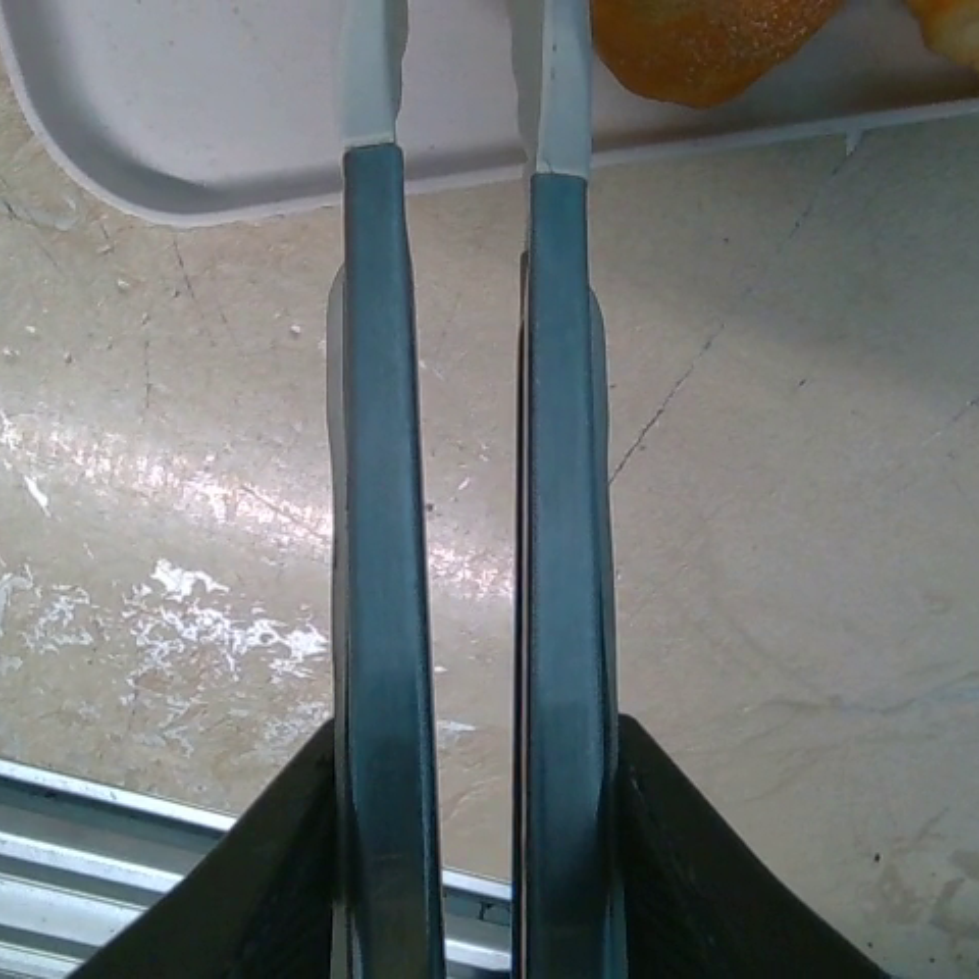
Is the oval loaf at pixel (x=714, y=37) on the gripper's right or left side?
right
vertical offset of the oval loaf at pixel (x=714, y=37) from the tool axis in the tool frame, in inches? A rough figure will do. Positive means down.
-3
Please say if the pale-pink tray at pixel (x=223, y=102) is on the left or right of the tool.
left
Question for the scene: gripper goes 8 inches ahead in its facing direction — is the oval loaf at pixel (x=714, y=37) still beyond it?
Nope.
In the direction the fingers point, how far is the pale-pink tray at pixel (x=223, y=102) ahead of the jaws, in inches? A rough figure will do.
5
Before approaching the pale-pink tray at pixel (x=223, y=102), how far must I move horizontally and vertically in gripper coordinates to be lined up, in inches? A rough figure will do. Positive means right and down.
(-2, -3)
